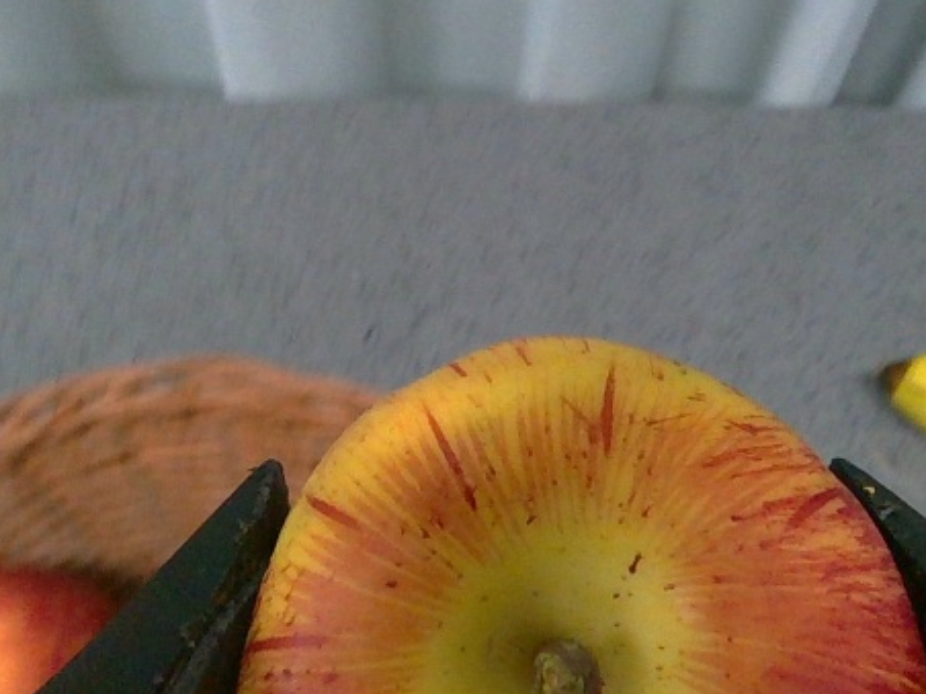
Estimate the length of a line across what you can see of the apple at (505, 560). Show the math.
True span ≈ 5.7 cm
Endpoints: (273, 560), (892, 560)
Apparent span = 892 − 273 = 619 px
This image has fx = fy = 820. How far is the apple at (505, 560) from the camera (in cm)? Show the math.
Distance from the camera = focal length × true span / apparent span = 820 × 5.7 / 619 = 7.6 cm
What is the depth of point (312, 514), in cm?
7.6
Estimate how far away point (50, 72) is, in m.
0.385
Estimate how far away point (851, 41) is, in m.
0.369
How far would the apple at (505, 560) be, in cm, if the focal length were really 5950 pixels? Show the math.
Distance from the camera = focal length × true span / apparent span = 5950 × 5.7 / 619 = 54.8 cm
